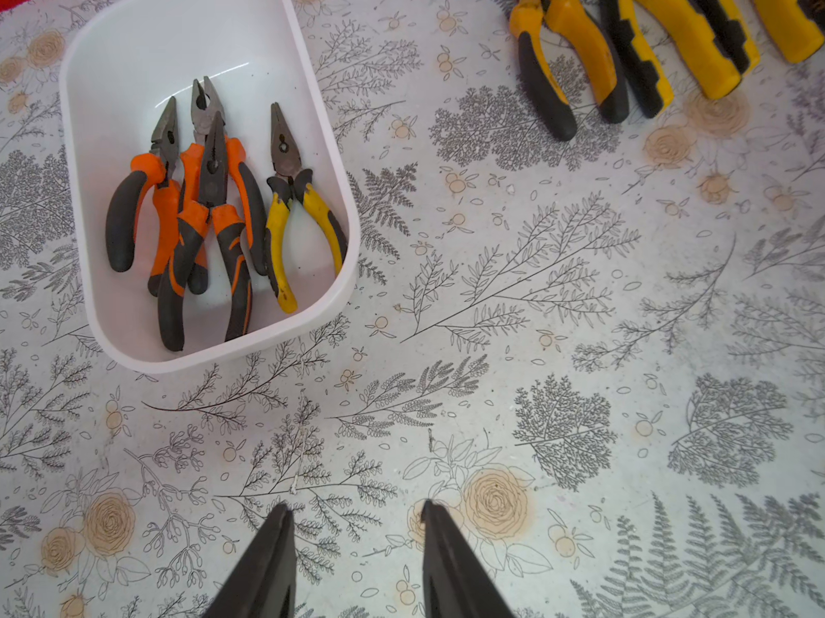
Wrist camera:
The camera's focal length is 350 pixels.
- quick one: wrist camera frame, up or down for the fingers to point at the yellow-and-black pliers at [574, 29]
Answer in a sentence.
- The gripper should go up.
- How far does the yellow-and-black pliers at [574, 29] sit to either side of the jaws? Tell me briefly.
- 5.5 inches right, more or less.
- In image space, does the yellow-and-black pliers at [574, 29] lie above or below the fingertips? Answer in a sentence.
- The yellow-and-black pliers at [574, 29] appears above the fingertips in the image.
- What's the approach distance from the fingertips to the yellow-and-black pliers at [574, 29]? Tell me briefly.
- About 9.1 inches, forward only.
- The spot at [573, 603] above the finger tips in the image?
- No.
